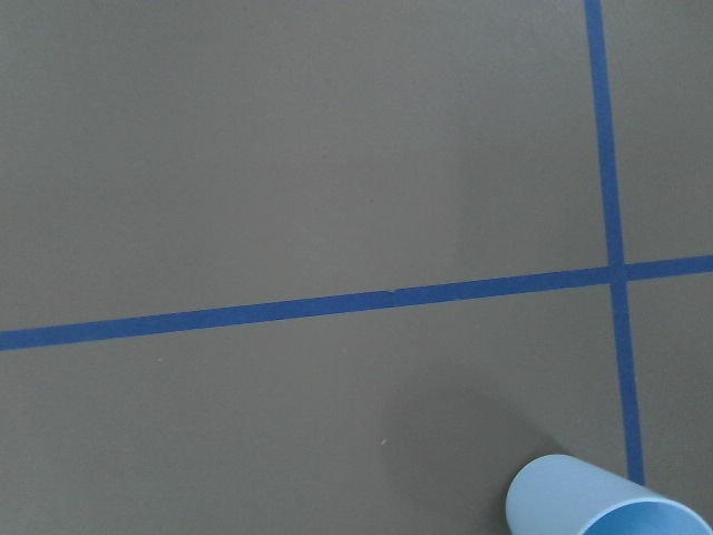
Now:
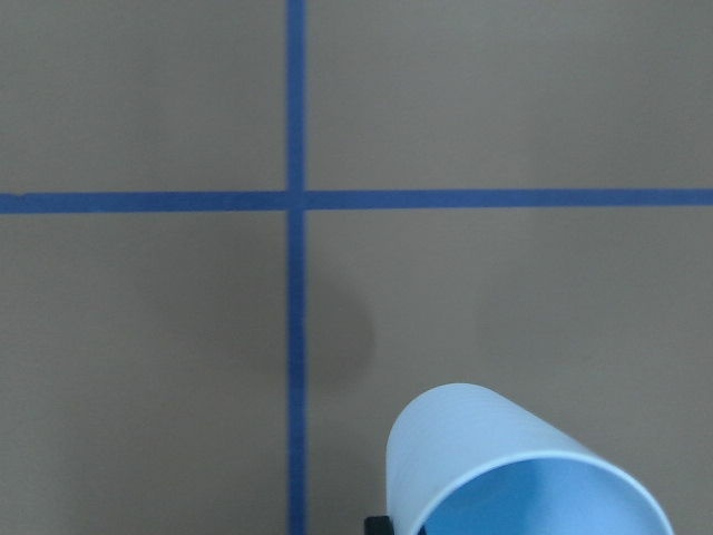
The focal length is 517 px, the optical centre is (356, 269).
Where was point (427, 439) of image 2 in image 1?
out of view
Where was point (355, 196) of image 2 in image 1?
[667, 265]
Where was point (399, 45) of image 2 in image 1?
[694, 127]
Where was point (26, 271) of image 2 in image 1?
[400, 357]
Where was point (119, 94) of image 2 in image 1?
[467, 196]
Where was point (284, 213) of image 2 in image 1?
[608, 286]
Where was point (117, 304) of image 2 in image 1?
[476, 379]
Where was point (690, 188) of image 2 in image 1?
out of view
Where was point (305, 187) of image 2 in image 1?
[625, 261]
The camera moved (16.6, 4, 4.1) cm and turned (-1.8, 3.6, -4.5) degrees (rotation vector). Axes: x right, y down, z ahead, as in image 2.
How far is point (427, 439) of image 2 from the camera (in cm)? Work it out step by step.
Match in image 1: out of view, so can't triangulate
Depth by eye ~ 17.4 cm
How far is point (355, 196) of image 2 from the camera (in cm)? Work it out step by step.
Match in image 1: (667, 265)
Lens distortion: small
Without the rotation = (667, 265) rotated by (1.8, -3.6, 4.5) degrees = (624, 272)
Shift in x = 624 - 355 = 269 px
Pixels from centre = 624 - 356 = 268 px
Depth = (focal length * move right - pixels from centre * move ahead) / shift = (517 * 16.6 - 268 * 4.1) / 269 = (8582.2 - 1098.8) / 269 = 7483.4 / 269 = 27.8 cm
